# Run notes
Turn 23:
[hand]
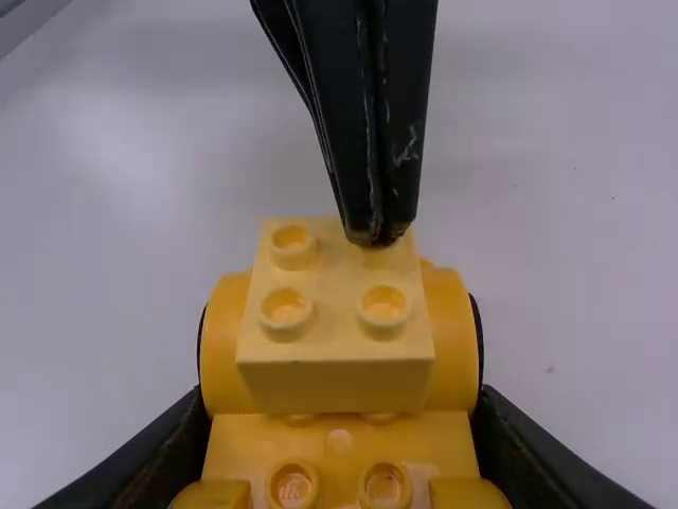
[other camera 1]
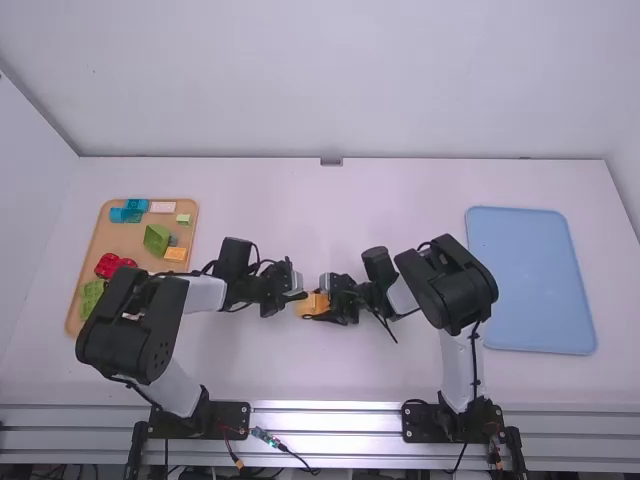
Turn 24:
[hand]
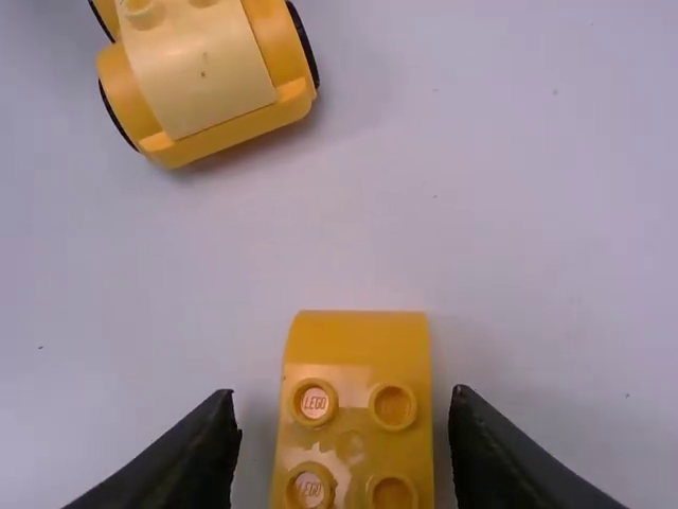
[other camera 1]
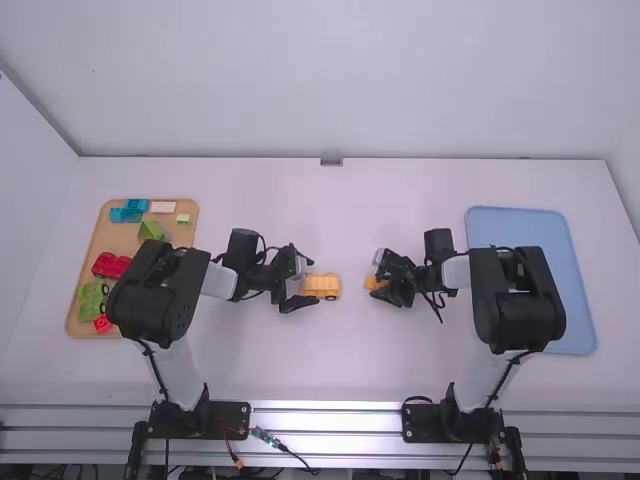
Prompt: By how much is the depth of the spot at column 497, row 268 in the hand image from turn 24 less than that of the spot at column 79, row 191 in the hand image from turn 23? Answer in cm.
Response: 5.8 cm

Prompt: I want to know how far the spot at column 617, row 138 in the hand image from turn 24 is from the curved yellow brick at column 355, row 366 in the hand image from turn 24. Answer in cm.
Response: 10.4 cm

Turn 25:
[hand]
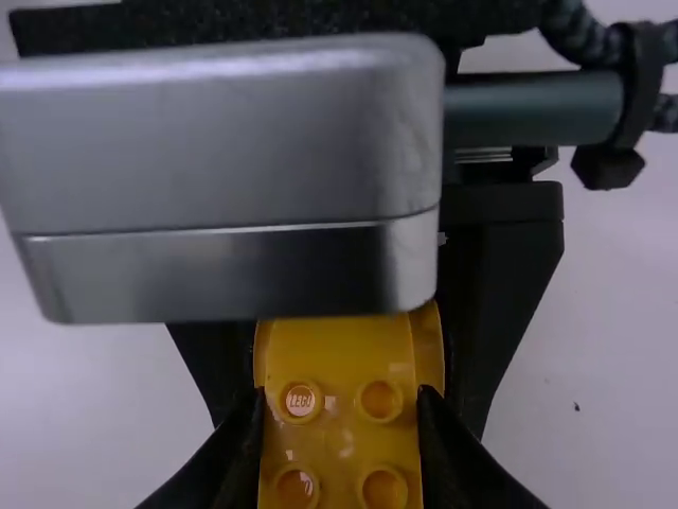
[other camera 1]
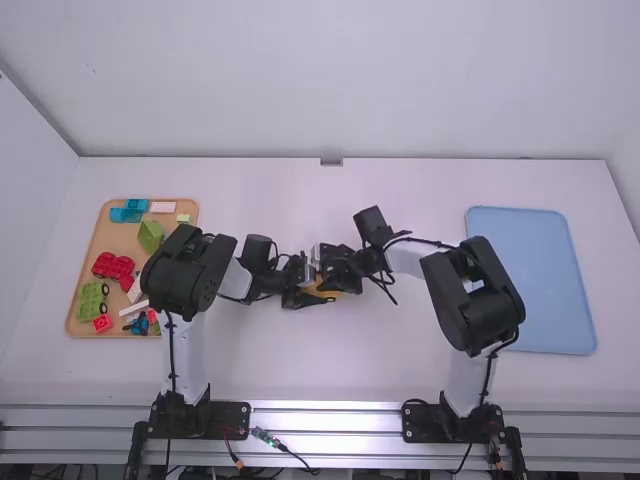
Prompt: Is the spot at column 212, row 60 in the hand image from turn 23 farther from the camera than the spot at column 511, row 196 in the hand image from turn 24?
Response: yes

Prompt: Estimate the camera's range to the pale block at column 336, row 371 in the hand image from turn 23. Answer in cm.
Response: 6.8 cm

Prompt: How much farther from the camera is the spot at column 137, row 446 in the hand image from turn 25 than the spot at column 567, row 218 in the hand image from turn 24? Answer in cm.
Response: 2.9 cm

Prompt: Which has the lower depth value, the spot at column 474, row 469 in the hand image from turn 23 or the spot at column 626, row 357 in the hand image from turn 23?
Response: the spot at column 474, row 469 in the hand image from turn 23

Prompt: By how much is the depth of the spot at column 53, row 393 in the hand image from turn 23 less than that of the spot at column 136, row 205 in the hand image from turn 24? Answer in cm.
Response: 2.2 cm

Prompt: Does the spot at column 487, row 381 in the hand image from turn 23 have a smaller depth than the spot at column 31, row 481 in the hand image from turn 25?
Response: yes

